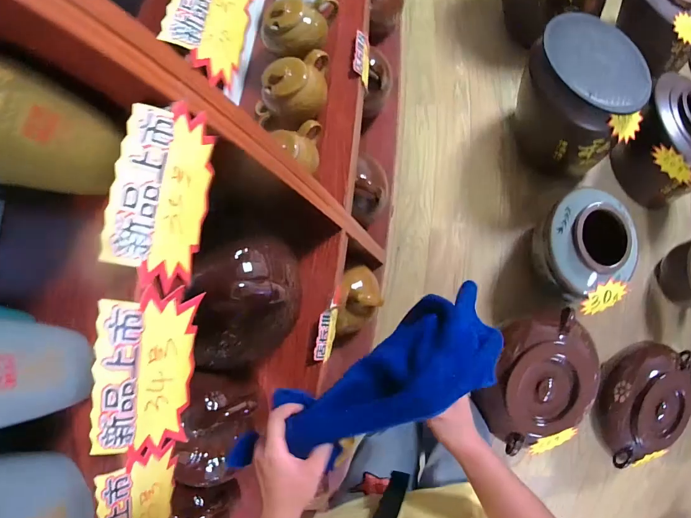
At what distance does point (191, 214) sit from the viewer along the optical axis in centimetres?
30.8

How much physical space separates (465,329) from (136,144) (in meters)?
0.365

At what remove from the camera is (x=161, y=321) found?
0.276 m

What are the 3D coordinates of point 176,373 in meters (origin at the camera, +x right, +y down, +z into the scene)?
(-0.146, 0.101, 0.299)

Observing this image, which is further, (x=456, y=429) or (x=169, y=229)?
(x=456, y=429)

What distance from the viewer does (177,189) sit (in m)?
0.280

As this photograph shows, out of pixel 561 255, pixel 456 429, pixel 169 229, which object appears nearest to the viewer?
pixel 169 229

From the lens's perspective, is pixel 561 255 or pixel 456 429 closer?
pixel 456 429

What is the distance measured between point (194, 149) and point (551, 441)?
3.310 feet

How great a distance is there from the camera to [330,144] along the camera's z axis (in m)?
0.764

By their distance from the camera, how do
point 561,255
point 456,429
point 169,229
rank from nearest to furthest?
point 169,229
point 456,429
point 561,255

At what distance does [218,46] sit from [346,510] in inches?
23.59

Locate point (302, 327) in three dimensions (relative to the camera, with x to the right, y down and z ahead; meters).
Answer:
(-0.084, 0.137, 0.746)

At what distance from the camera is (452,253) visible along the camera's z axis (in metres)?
1.180

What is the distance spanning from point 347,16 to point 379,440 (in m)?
0.969

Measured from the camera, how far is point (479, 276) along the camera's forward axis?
1.144 m

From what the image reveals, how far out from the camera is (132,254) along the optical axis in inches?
9.55

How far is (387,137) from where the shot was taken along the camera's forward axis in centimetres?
131.1

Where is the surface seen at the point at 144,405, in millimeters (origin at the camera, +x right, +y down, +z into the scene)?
(-158, 119, 260)

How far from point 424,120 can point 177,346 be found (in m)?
1.152

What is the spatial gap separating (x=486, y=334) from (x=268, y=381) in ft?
1.514

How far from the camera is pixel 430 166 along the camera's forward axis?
3.989 feet
